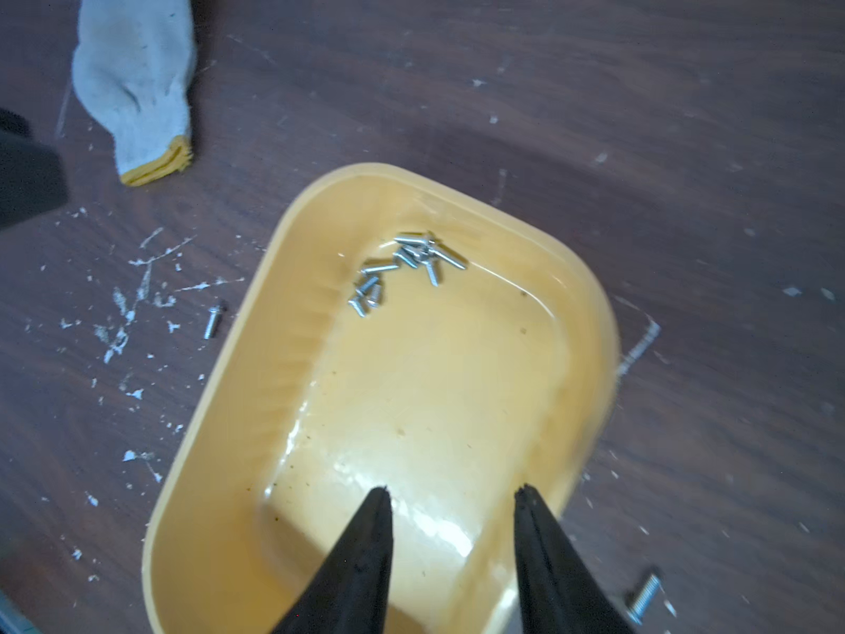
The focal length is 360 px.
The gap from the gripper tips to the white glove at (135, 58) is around 38 centimeters.
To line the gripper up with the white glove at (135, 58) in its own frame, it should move 24 centimeters to the left and 13 centimeters up.
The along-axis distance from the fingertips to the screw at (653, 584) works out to 4 centimeters.
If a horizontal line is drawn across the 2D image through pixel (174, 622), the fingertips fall above it.
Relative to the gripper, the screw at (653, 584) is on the right.
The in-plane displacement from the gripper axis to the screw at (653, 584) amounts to 10 centimeters to the right and 11 centimeters down.
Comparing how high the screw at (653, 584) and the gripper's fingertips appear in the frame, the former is lower.
